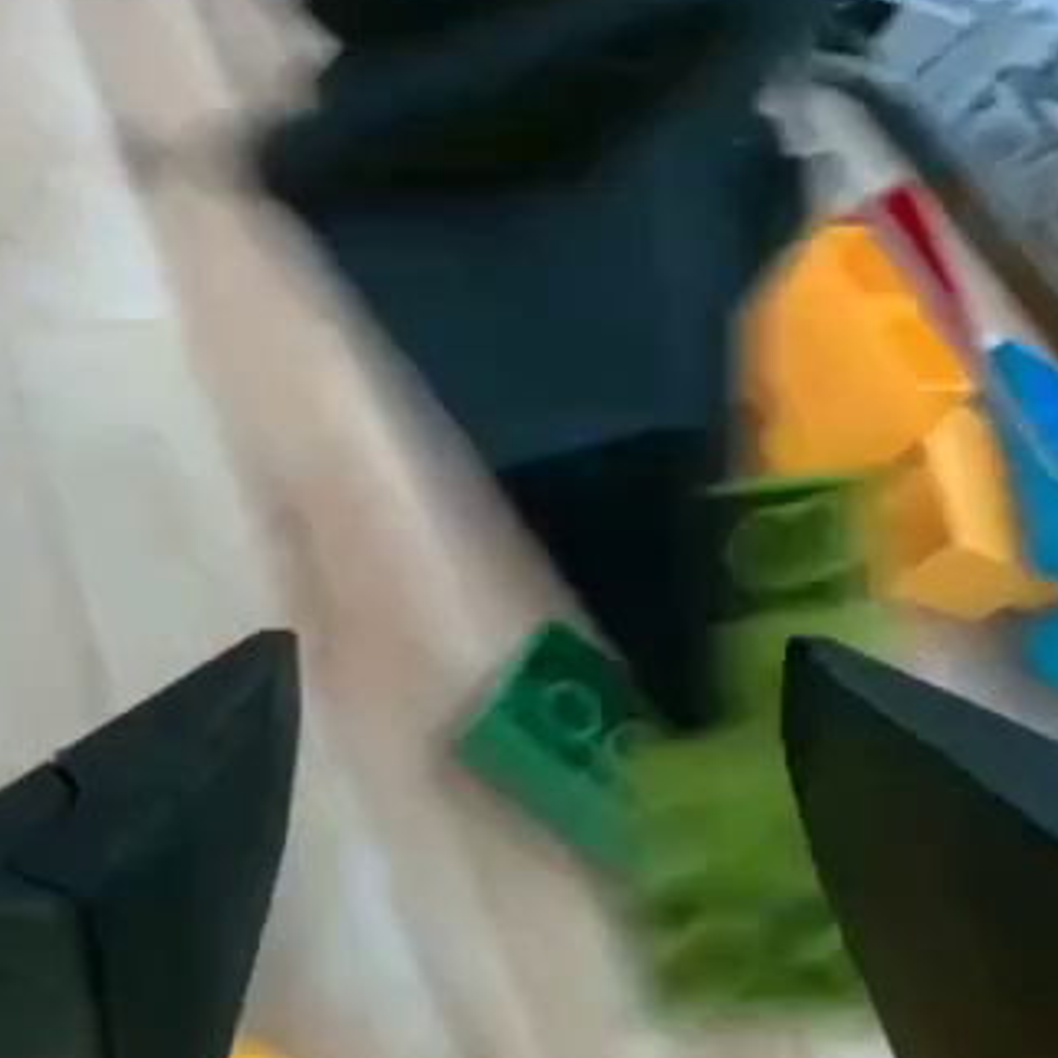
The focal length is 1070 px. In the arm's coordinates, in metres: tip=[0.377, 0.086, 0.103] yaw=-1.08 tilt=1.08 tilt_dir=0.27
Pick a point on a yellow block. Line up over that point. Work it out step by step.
Yellow block: pixel (957, 573)
Going straight down, the gripper lands at: (253, 967)
Gap right in the picture ≈ 0.195 m
Gap up in the picture ≈ 0.127 m
Picture right, in the arm's axes = (cos(yaw), sin(yaw)) = (cos(-1.08), sin(-1.08)) = (0.471, -0.882)
Picture up, in the arm's axes = (-sin(yaw), cos(yaw)) = (0.882, 0.471)
Move = gap right * picture right + gap up * picture up = 0.195 * (0.471, -0.882) + 0.127 * (0.882, 0.471) = (0.204, -0.112) m
Target = tip + move = (0.377, 0.086) + (0.204, -0.112) = (0.581, -0.026) m
Length of the move = sqrt(0.204^2 + (-0.112)^2) = 0.233 m
Lined up before the move (within 0.02 m)? 0.233 >= 0.02, so no
